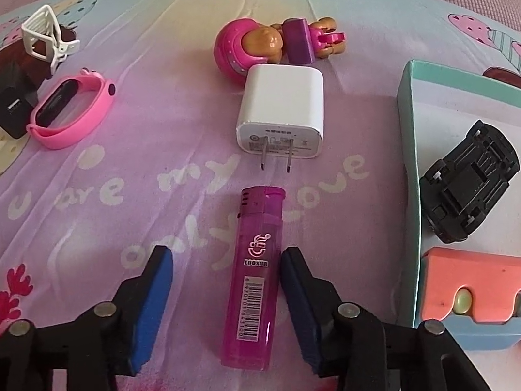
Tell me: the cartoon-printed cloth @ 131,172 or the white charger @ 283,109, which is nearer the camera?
white charger
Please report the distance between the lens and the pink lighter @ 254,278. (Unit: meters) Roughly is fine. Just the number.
0.11
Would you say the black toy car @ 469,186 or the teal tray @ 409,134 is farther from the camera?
teal tray
